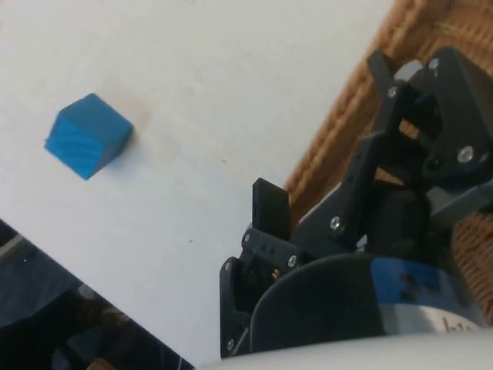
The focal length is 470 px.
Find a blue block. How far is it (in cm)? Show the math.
Position in the image: (89, 134)
Opposite edges: (64, 163), (110, 106)
Size in the image = √((110 - 64)² + (163 - 106)²) = 73 px
True size ≈ 6.8 cm
Depth = focal length × true size / size in the image = 470 × 6.8 / 73 = 43.8 cm
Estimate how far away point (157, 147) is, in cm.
45.4
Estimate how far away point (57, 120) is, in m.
0.413
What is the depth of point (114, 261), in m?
0.566
